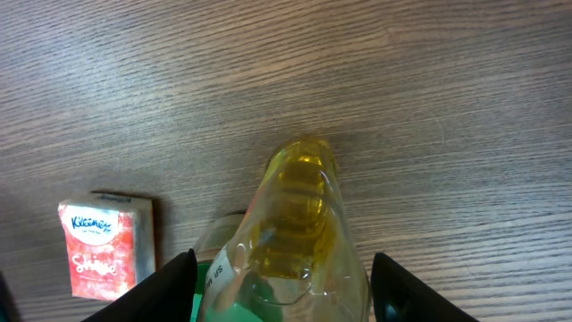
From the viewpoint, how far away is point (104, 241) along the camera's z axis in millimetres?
190

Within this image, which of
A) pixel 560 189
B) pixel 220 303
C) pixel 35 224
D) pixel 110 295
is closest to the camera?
pixel 220 303

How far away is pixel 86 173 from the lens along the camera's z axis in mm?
210

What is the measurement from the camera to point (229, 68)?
0.18m

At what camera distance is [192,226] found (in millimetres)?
212

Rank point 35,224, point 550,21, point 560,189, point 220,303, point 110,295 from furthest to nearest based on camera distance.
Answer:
1. point 35,224
2. point 110,295
3. point 560,189
4. point 550,21
5. point 220,303

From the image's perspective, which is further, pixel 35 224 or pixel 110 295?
pixel 35 224

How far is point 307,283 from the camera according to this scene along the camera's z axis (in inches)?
2.86

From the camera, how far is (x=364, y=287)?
3.53 inches

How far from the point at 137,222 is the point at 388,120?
17.4 centimetres

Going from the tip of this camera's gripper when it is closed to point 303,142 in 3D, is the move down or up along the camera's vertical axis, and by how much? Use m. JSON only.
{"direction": "up", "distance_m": 0.046}

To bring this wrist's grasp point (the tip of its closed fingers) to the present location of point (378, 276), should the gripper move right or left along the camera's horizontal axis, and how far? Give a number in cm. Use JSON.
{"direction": "right", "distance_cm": 2.9}

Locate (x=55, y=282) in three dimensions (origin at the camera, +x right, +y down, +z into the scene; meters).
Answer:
(-0.190, 0.102, 0.240)

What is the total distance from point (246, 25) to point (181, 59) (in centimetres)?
4.6

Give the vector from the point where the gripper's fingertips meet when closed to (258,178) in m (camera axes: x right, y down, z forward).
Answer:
(-0.016, -0.023, 0.102)

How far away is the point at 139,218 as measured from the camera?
193mm

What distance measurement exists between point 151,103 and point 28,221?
0.15 metres

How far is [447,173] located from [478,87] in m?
0.05

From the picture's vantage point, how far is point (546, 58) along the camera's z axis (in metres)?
0.16

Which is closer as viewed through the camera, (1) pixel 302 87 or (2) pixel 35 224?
(1) pixel 302 87

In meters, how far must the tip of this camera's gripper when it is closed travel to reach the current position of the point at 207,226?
0.13

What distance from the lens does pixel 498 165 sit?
0.18 meters

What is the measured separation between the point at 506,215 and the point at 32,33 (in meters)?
0.33

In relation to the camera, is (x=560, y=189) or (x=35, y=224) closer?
(x=560, y=189)

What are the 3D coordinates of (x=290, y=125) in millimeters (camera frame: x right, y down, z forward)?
(5, -22, 185)

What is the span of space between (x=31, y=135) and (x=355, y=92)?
0.750 ft

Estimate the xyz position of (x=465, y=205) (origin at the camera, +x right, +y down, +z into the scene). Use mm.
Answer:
(118, 29, 187)
